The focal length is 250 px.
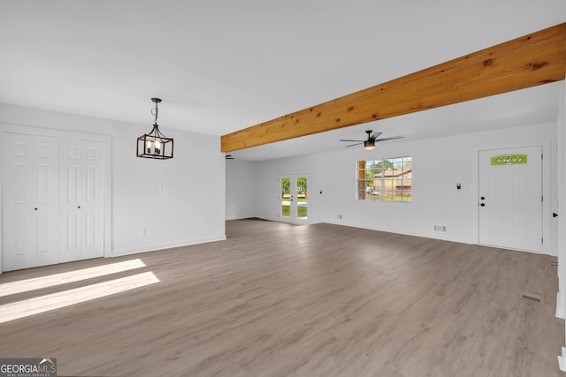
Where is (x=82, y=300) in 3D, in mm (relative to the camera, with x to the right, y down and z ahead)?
(-2291, 1284, 2828)

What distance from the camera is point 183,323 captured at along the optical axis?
2355mm

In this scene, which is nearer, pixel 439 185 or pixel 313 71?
pixel 313 71

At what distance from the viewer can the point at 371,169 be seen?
748 cm

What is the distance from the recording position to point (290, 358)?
1887 millimetres

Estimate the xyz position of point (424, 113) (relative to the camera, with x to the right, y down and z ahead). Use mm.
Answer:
(2288, -1219, 4012)

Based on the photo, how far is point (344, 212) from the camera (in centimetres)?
803

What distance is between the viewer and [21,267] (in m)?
3.88

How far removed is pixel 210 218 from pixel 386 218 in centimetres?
481

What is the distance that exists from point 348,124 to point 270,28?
183 cm

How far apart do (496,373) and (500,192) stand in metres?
4.84

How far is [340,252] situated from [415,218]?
2935 millimetres

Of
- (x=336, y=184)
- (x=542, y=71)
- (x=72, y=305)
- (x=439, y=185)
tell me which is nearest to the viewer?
(x=542, y=71)

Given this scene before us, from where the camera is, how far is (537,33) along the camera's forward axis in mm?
2008

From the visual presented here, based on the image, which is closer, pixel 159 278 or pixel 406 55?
pixel 406 55

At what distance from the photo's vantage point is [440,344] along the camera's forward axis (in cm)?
204

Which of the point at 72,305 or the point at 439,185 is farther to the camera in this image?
the point at 439,185

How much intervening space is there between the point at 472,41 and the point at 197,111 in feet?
11.7

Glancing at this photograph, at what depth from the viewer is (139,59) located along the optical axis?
7.84ft

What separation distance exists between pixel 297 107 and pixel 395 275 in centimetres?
290

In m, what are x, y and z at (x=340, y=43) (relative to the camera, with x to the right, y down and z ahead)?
(0.50, -1.27, 2.16)

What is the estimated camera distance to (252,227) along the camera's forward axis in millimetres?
8188

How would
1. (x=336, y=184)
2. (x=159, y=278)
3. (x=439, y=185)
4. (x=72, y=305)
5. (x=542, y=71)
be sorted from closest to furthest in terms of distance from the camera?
(x=542, y=71)
(x=72, y=305)
(x=159, y=278)
(x=439, y=185)
(x=336, y=184)
